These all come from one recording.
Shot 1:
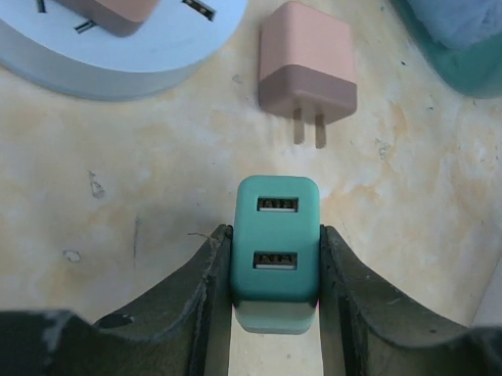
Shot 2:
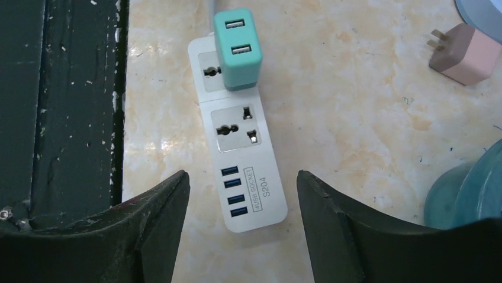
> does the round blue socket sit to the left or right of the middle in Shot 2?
Right.
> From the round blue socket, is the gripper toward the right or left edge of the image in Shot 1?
Right.
